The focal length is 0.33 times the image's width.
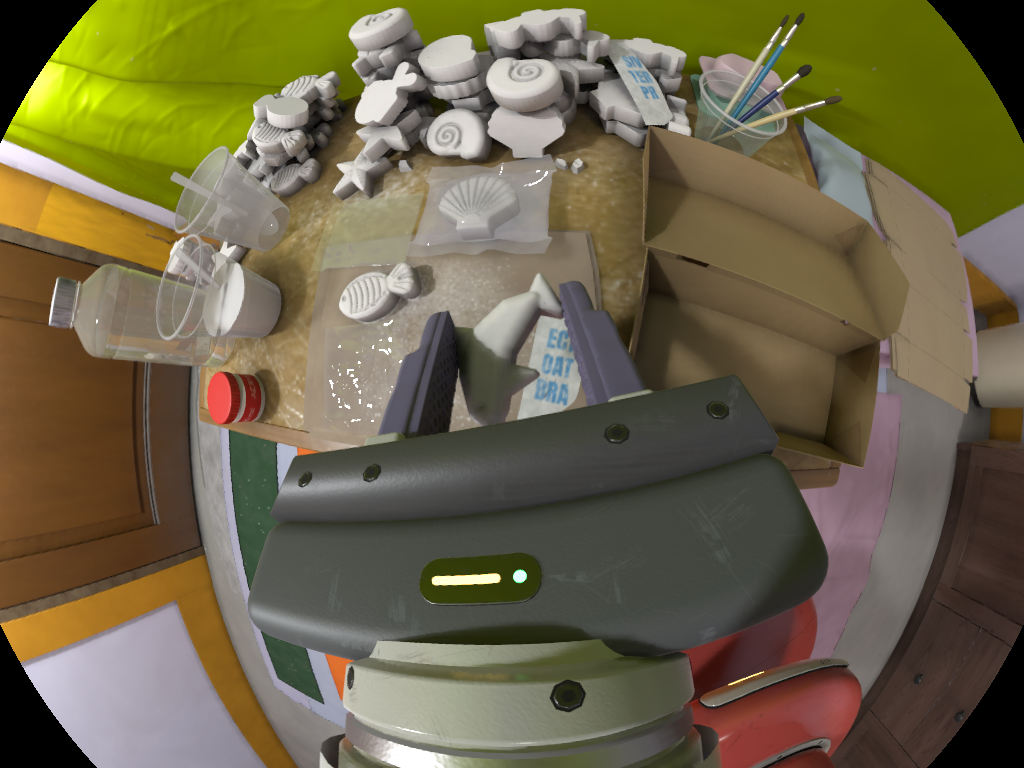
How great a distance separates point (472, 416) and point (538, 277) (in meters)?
0.065

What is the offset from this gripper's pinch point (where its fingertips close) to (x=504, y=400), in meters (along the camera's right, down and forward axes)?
(-0.001, 0.037, -0.008)

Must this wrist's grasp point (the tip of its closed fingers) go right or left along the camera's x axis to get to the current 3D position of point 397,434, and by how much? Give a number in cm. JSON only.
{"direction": "left", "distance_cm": 2.9}

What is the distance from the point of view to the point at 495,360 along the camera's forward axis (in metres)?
0.139

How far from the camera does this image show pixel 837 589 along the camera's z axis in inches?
16.17

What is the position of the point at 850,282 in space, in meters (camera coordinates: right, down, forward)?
(0.274, -0.082, 0.169)

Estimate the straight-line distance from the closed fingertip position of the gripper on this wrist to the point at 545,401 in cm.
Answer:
8.8

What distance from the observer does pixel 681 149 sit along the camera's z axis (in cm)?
19.3

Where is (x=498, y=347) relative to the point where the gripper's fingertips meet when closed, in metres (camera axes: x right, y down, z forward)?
(-0.004, 0.016, -0.010)

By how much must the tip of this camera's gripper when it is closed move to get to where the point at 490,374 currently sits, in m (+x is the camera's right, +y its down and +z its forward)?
(-0.007, 0.027, -0.010)

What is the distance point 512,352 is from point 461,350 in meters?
0.022

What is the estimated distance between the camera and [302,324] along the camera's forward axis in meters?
0.264

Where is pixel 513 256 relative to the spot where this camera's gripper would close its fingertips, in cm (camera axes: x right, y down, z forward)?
(0.3, -6.0, 8.2)

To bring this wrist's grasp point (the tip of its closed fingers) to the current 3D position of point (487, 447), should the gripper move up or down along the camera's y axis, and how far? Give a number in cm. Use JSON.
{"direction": "down", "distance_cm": 4.3}

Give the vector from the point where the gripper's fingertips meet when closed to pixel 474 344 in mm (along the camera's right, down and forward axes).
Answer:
(-14, 14, -9)

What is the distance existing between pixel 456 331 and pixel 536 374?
0.039 m

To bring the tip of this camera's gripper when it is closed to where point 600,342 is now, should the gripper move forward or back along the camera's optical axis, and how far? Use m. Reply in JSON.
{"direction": "back", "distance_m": 0.048}

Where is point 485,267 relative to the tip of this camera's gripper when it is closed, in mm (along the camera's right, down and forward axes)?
(-17, -53, 84)

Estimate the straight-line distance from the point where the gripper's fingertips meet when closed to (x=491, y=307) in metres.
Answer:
0.087

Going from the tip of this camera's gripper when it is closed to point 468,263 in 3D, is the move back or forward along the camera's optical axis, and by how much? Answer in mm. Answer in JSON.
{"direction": "forward", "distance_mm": 87}
